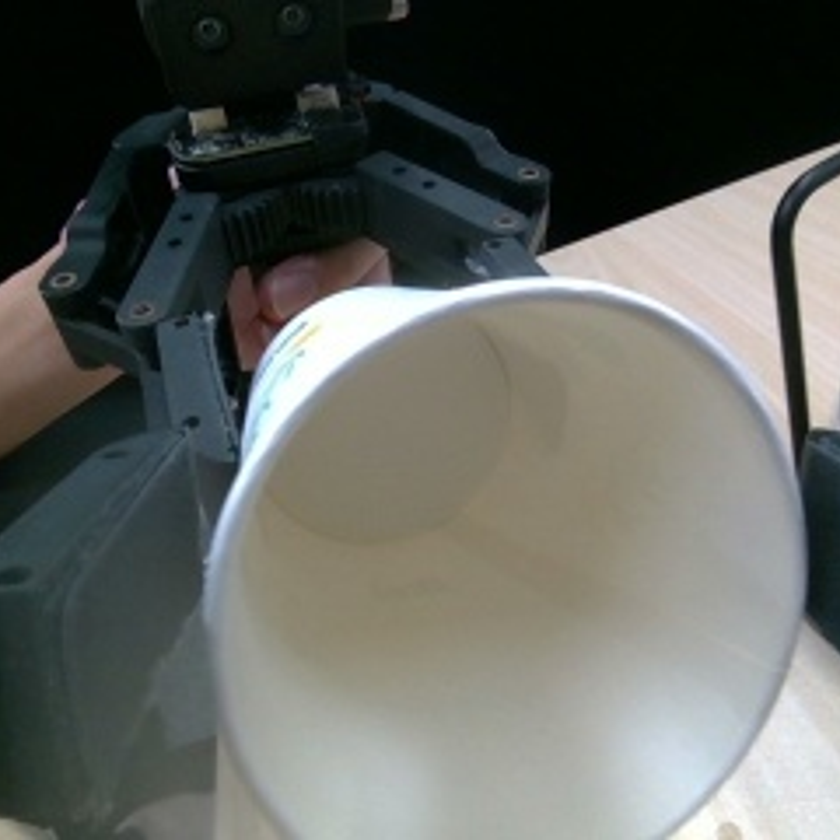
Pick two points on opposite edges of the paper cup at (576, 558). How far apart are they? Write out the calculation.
True span ≈ 6.0 cm
Endpoints: (211, 558), (803, 558)
Apparent span = 803 − 211 = 592 px
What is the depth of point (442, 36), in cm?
71.9
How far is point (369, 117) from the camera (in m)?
0.199
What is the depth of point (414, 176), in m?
0.177
